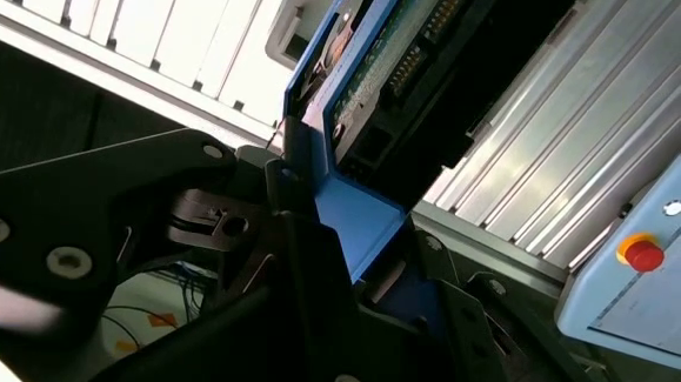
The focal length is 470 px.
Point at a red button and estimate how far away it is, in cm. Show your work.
Position in the image: (642, 256)
Edge pixels: (633, 267), (656, 244)
Span in pixels = √((656 − 633)² + (267 − 244)²) = 33 px
Physical span ≈ 2.8 cm
Distance = focal length × physical span / span in pixels = 470 × 2.8 / 33 = 39.9 cm
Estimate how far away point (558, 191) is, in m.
0.460
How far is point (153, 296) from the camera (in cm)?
142.6
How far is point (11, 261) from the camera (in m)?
0.063
